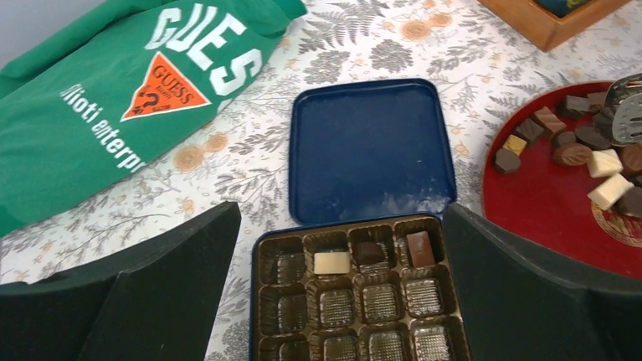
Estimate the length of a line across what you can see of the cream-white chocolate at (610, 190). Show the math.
True size: about 3.8 cm
Edges: (596, 203), (624, 178)
Size in the image = sqrt((624 - 596)^2 + (203 - 178)^2) = 38 px
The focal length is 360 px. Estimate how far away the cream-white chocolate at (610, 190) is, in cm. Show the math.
Depth = focal length * true size / size in the image = 360 * 3.8 / 38 = 36.0 cm
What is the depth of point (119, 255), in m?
0.090
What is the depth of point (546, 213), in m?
0.370
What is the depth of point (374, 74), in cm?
48.7
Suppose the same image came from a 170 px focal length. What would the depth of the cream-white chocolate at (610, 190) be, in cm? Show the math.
Depth = focal length * true size / size in the image = 170 * 3.8 / 38 = 17.0 cm
